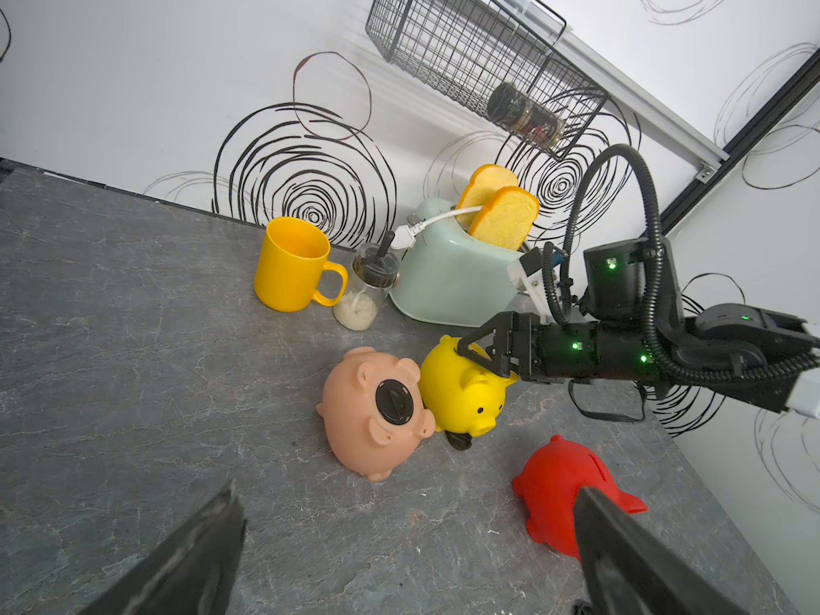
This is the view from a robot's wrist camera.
### Suppose the red piggy bank @ 563,468 is rotated so it points at the pale pink piggy bank @ 372,411. Does it then point right or left in the camera's view?
A: left B: right
A: left

### Which direction, left or right, would the yellow piggy bank @ 460,388 travel in this view if relocated farther from the gripper on the same side?
A: right B: left
A: right

### Which side of the pale pink piggy bank @ 372,411, right or left as the camera sees it, would you poke so that it slides closer to the red piggy bank @ 563,468?
A: right B: left
B: left

